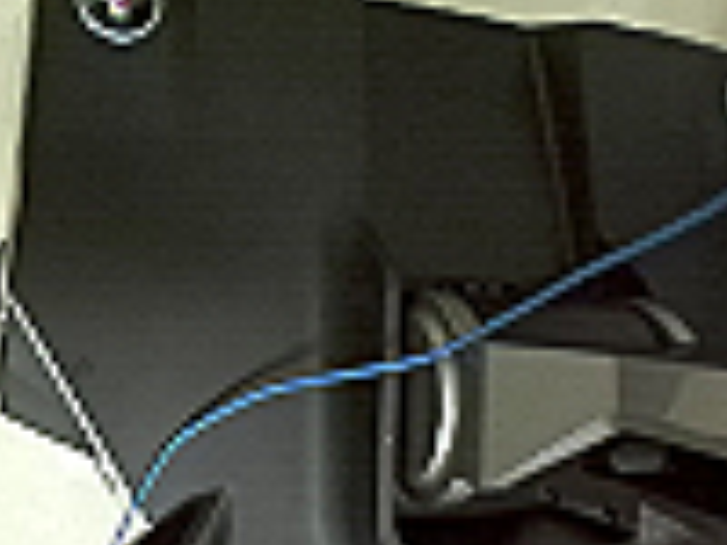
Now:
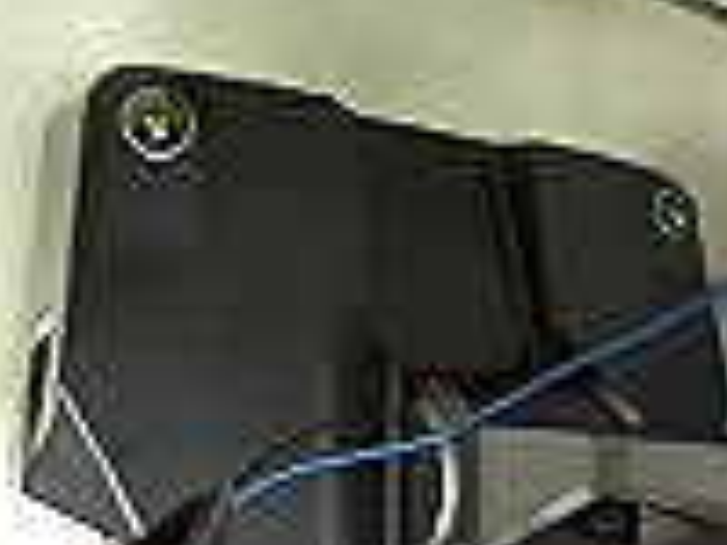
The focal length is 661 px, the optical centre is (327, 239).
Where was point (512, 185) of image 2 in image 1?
[553, 72]
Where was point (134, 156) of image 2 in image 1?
[94, 38]
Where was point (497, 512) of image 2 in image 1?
[502, 443]
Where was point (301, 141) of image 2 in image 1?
[289, 18]
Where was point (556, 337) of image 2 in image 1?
[597, 247]
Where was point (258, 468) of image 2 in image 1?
[236, 389]
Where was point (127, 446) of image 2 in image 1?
[85, 363]
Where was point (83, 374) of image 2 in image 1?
[35, 285]
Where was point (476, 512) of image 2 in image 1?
[475, 443]
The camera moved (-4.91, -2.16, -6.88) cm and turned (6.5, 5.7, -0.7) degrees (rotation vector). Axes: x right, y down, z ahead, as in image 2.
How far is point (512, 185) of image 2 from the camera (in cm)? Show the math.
In image 1: (553, 72)
Lens distortion: small
Without the rotation = (553, 72) rotated by (-6.5, -5.7, 0.7) degrees = (479, 156)
Disparity in x = 479 - 512 = -33 px
Pixels from centre = 479 - 327 = 152 px
Depth = (focal length × move right - pixels from centre × move ahead) / disparity = (661 × (-4.91) - 152 × (-6.88)) / (-33) = (-3245.51 - (-1045.76)) / (-33) = -2199.75 / (-33) = 66.7 cm
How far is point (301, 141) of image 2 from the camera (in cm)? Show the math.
In image 1: (289, 18)
Lens distortion: small
Without the rotation = (289, 18) rotated by (-6.5, -5.7, 0.7) degrees = (227, 96)
Disparity in x = 227 - 301 = -74 px
Pixels from centre = 227 - 327 = -100 px
Depth = (focal length × move right - pixels from centre × move ahead) / disparity = (661 × (-4.91) - (-100) × (-6.88)) / (-74) = (-3245.51 - 688) / (-74) = -3933.51 / (-74) = 53.2 cm
